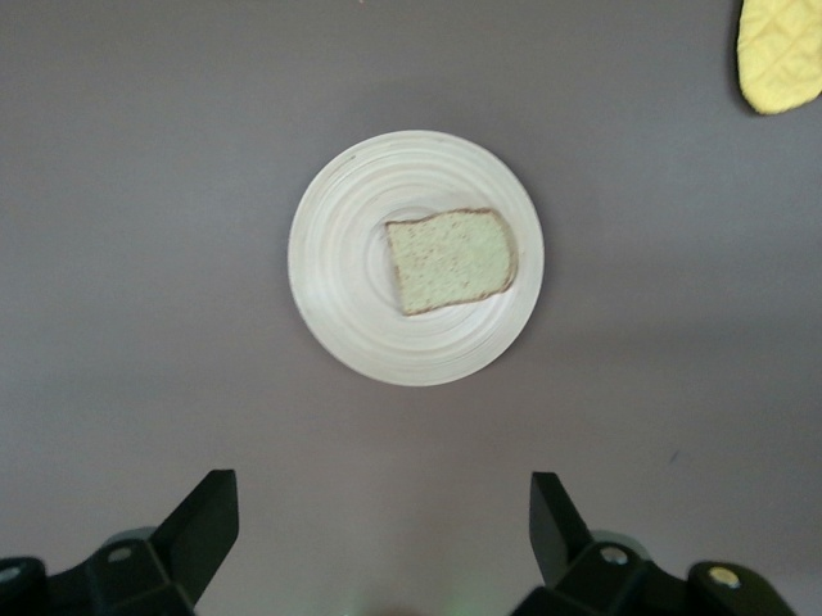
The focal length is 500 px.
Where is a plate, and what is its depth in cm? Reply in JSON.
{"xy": [409, 173], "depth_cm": 58.4}
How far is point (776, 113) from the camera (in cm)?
55.5
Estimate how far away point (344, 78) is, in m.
0.595
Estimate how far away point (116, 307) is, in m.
0.673
